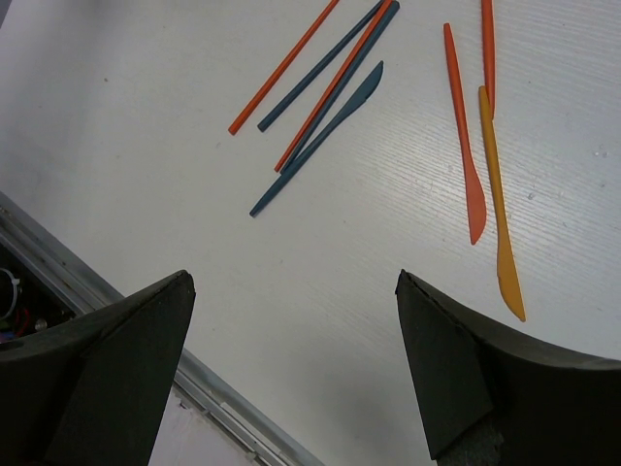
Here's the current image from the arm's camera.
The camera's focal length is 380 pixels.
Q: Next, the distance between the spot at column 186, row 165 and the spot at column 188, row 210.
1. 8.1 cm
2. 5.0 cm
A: 2
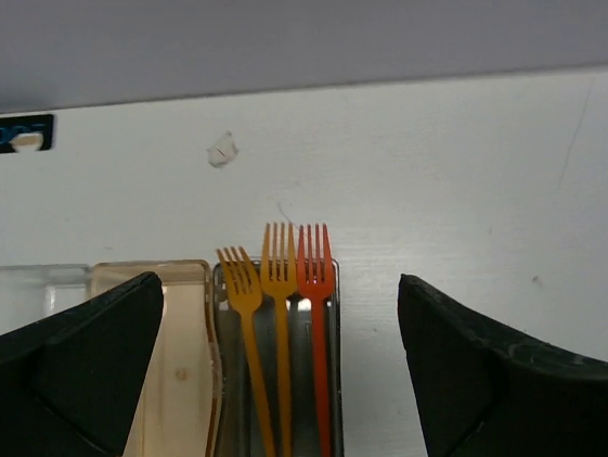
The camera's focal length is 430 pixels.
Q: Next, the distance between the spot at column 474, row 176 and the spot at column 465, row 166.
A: 1.0 cm
